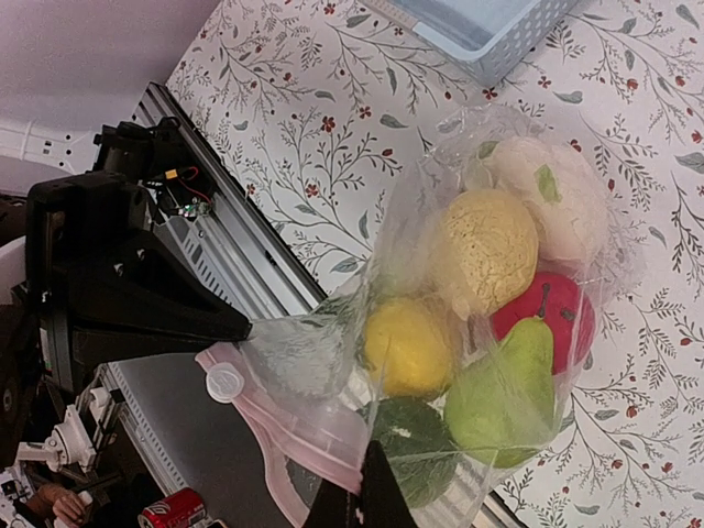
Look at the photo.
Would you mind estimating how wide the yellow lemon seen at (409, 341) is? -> Approx. 52mm.
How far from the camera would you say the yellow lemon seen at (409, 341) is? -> Approx. 208mm.
